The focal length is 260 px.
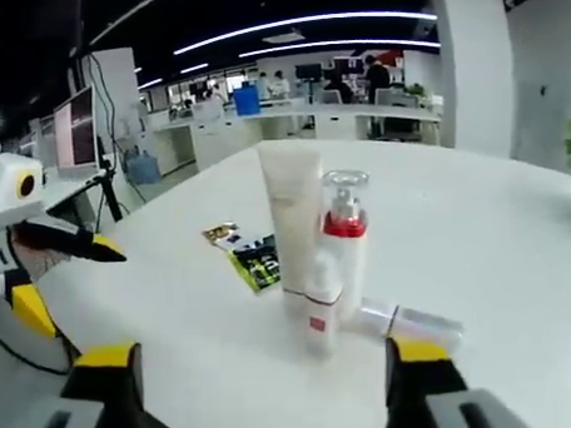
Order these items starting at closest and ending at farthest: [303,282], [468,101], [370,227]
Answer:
[303,282], [370,227], [468,101]

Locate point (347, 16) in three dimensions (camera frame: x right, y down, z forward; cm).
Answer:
(124.2, -369.8, 381.1)

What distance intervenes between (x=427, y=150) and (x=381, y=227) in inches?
26.76

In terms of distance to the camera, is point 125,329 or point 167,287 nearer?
point 125,329

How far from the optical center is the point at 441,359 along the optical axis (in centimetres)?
6.9

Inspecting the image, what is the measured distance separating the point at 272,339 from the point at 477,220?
0.46 meters

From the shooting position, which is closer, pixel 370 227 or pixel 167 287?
pixel 167 287

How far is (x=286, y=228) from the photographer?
0.823 feet

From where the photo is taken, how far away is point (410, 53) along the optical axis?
4290mm

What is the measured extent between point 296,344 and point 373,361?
0.277 ft

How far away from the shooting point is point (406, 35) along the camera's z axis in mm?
4101

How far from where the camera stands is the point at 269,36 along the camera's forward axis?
470.1 centimetres

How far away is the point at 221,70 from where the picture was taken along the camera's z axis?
16.525ft

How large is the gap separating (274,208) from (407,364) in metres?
0.19

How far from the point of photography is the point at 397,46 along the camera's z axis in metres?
4.32

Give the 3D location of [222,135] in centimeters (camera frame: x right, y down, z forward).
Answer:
(-69.2, -88.1, 278.7)

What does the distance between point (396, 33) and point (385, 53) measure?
1.843ft

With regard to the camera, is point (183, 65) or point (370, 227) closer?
point (370, 227)

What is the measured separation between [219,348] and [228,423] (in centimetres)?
9.2

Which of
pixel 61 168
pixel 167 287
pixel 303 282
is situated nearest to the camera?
pixel 303 282

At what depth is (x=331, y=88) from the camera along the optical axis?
13.065 ft

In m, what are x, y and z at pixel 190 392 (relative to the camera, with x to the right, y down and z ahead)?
(-0.090, 0.175, 0.202)

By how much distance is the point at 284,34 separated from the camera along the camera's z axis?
4.59 metres
